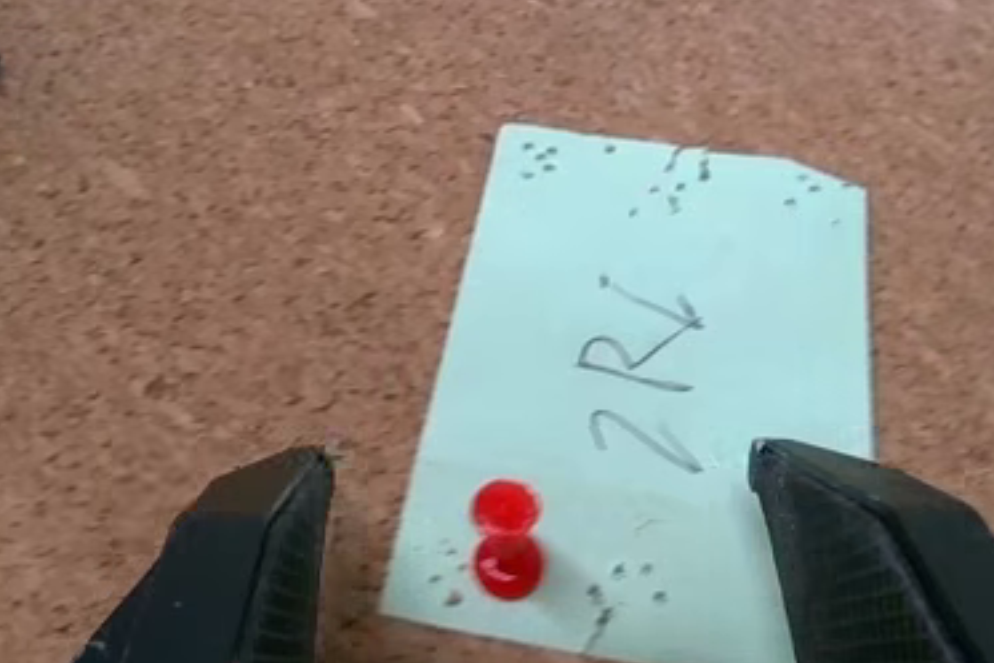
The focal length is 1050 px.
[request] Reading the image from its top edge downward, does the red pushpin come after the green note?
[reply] yes
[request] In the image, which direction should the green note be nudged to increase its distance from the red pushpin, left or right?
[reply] right
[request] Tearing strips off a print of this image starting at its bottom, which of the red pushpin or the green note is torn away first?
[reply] the red pushpin
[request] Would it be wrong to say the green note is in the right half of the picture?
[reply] no
